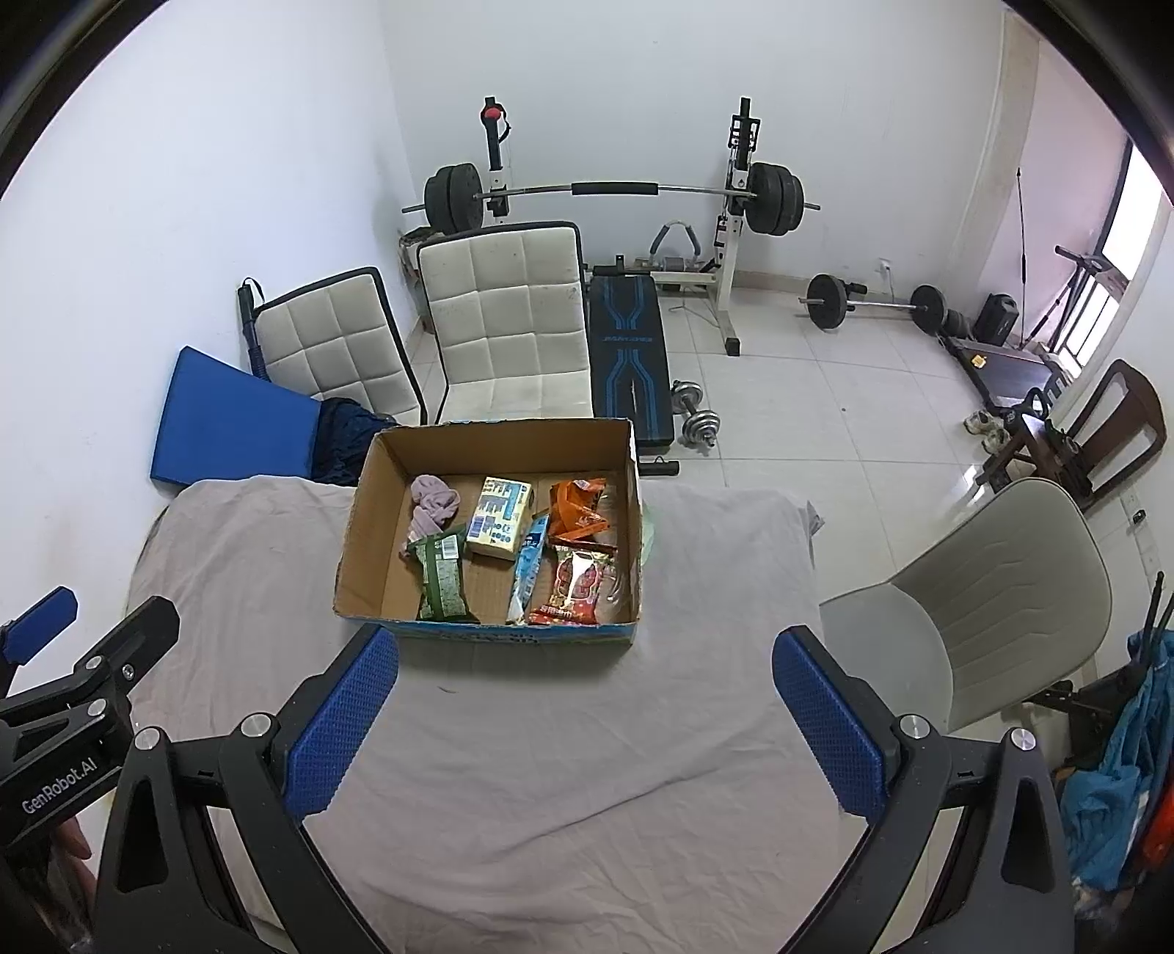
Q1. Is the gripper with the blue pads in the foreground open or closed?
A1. The gripper is open.

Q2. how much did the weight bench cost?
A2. Can't tell from a photo.

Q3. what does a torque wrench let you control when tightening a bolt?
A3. How much torque is applied

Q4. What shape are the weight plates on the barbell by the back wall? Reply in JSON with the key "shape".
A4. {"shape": "round"}

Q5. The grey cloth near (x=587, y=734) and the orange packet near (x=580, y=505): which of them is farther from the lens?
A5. The orange packet.

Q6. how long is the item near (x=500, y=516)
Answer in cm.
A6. Around 9.7 centimeters.

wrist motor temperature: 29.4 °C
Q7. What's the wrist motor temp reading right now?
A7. The wrist motor temperature reads 29.4 °C.

